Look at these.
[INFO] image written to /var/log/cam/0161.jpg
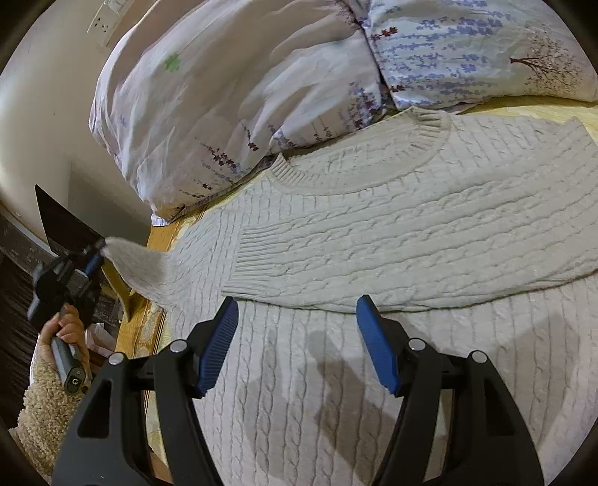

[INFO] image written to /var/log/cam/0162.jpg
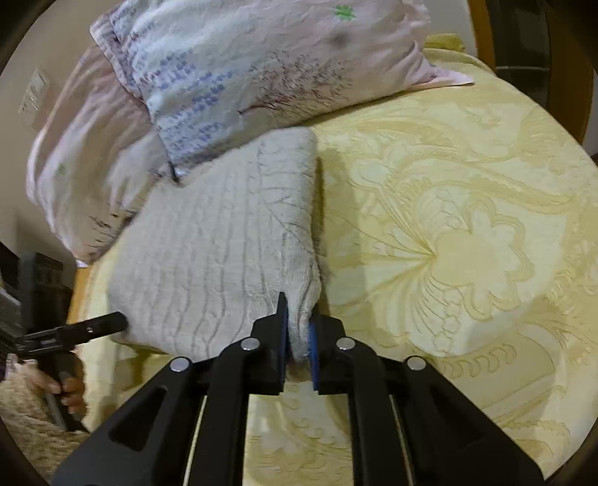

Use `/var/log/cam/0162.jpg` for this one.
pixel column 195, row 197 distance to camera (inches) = 8.9
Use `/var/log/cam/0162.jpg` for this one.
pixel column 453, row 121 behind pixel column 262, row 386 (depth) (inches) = 4.2
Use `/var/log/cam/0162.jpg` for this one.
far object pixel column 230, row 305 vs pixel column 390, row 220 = pixel column 390, row 220
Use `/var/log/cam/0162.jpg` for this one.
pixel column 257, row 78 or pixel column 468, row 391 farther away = pixel column 257, row 78
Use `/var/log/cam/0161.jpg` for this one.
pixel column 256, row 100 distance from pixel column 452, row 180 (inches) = 8.5
